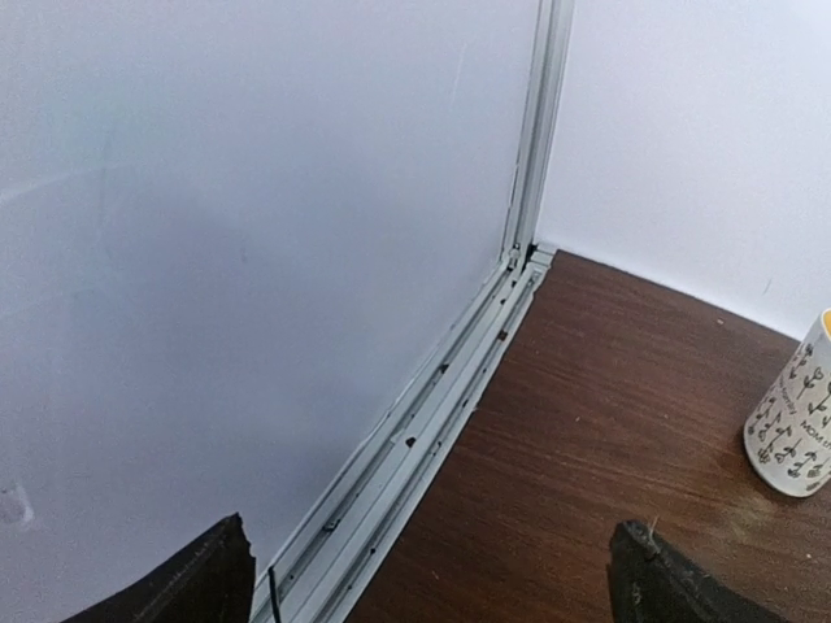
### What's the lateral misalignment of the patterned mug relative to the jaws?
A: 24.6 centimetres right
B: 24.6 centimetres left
A

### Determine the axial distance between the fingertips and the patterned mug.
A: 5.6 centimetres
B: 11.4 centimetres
B

